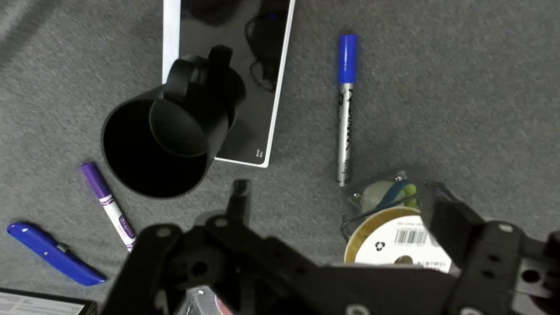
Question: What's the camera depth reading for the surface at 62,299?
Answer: Roughly 18.5 inches from the viewpoint.

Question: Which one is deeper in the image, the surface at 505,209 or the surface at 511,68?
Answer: I'd go with the surface at 505,209.

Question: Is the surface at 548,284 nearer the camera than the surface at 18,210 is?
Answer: Yes.

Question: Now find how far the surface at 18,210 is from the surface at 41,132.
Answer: 4.8 inches or so.

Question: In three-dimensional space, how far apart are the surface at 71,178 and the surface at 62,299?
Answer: Best guess: 8.2 inches.

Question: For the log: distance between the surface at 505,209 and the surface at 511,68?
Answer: Looks like 6.8 inches.

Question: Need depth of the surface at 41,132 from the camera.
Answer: Around 14.4 inches.

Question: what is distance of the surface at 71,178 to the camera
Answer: 15.3 inches from the camera.

